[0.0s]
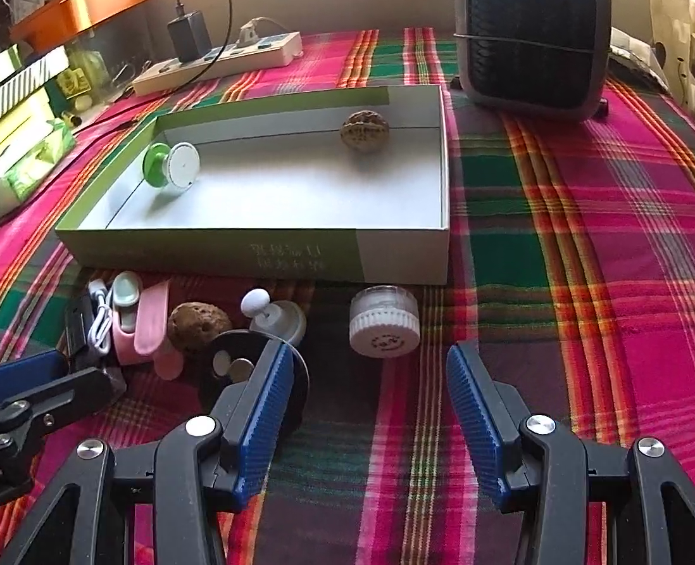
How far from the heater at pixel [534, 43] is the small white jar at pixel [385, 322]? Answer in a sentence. The heater at pixel [534, 43] lies at a distance from the small white jar at pixel [385, 322] of about 0.219m.
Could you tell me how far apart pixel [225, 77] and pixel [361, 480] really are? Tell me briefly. Straight-line distance, pixel [225, 77] to pixel [361, 480]: 0.481m.
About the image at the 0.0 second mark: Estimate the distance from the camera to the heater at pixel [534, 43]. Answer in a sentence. The heater at pixel [534, 43] has a depth from the camera of 0.206m.
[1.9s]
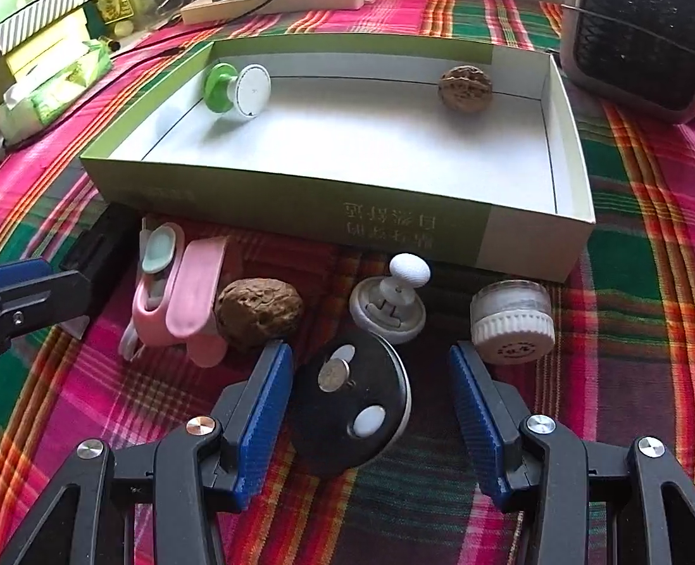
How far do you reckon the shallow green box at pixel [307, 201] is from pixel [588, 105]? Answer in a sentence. The real-world distance between the shallow green box at pixel [307, 201] and pixel [588, 105] is approximately 0.210m.
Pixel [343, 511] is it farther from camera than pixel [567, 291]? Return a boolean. false
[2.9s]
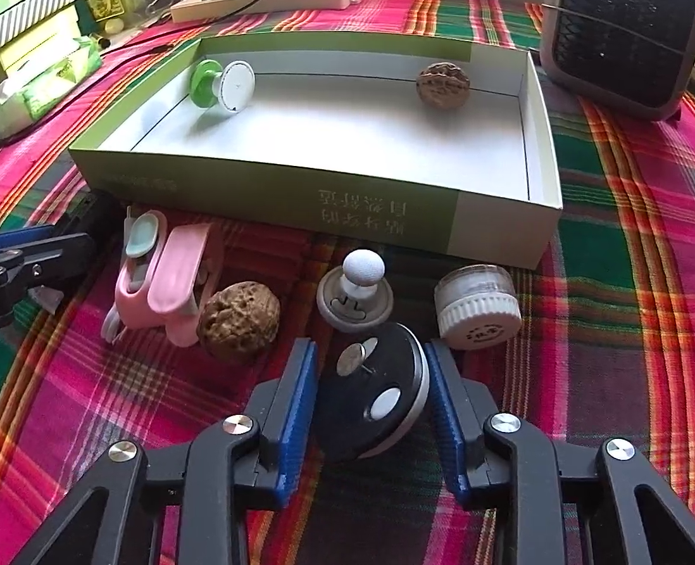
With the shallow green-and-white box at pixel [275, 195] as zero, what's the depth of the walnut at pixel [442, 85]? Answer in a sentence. From the viewpoint, the walnut at pixel [442, 85] is farther than the shallow green-and-white box at pixel [275, 195] by approximately 0.041m.
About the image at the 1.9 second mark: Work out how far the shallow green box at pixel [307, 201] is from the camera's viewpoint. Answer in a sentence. The shallow green box at pixel [307, 201] sits 0.143m from the camera.
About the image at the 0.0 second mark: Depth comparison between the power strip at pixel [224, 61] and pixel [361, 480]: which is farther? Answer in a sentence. Looking at the power strip at pixel [224, 61] and pixel [361, 480], the one further back is the power strip at pixel [224, 61].
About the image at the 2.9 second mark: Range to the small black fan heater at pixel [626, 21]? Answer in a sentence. The estimated depth of the small black fan heater at pixel [626, 21] from the camera is 0.158m.
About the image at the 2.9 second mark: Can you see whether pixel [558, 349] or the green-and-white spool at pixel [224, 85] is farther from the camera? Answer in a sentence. Ranking pixel [558, 349] and the green-and-white spool at pixel [224, 85] by depth, the farther comes out as the green-and-white spool at pixel [224, 85].
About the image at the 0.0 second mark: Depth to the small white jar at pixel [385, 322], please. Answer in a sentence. The camera is separated from the small white jar at pixel [385, 322] by 0.138m.
